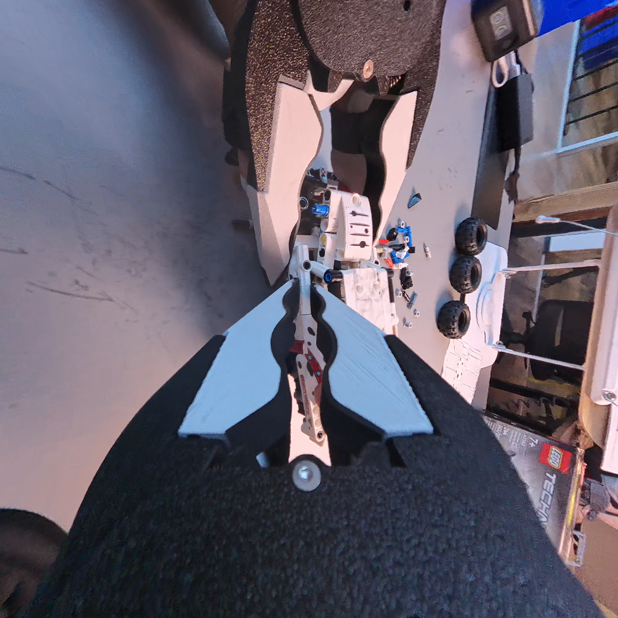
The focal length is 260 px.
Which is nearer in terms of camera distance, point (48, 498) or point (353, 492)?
point (353, 492)

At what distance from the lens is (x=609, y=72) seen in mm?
3099

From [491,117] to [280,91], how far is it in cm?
49.1

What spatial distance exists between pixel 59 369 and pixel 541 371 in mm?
2392

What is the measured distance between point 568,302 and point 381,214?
2388 millimetres

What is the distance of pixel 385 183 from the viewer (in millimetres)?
159

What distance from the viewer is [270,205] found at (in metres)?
0.128

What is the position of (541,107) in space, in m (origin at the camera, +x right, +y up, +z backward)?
(2.269, 1.973, -2.533)

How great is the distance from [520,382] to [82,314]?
252.3 centimetres

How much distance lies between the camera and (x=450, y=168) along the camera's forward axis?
1.171ft

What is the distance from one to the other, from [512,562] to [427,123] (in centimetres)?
40.0

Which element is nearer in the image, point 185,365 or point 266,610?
point 266,610

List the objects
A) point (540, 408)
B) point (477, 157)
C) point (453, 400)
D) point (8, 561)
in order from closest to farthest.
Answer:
point (453, 400) → point (8, 561) → point (477, 157) → point (540, 408)

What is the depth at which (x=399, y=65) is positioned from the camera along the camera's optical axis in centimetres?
11.6

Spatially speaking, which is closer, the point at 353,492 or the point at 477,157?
the point at 353,492

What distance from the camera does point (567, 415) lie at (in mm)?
1515

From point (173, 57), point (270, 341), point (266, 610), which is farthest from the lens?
point (173, 57)

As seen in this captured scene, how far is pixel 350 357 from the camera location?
0.086 metres

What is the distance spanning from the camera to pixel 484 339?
0.477 metres

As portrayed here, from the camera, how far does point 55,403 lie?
140 mm

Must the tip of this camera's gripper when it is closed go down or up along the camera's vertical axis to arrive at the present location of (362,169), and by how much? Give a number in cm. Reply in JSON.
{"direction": "up", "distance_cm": 7.6}

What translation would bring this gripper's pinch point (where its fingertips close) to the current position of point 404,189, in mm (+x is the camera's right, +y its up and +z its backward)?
(111, 126, -150)

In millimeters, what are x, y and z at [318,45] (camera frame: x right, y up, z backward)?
(3, 97, -95)

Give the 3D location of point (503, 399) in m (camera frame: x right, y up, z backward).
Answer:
(1.563, -0.730, -2.083)

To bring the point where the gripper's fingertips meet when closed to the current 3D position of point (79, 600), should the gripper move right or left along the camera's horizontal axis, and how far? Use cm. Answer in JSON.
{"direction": "left", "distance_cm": 3.3}

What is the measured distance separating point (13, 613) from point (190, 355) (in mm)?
138

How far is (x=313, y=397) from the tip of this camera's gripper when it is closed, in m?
0.070
